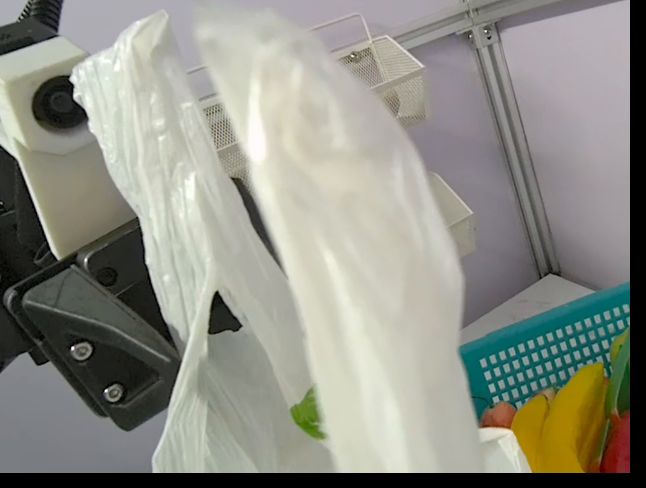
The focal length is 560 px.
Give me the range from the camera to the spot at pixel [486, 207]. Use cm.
83.0
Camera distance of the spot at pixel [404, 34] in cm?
75.2
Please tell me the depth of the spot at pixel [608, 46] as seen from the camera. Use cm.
55.3
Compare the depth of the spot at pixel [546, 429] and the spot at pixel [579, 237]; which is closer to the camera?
spot at pixel [546, 429]
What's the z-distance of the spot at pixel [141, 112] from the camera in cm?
18.6
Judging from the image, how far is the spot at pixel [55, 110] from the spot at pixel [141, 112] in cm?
6.3
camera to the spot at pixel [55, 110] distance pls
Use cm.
23.5
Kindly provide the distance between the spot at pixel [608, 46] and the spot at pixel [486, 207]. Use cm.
32.2
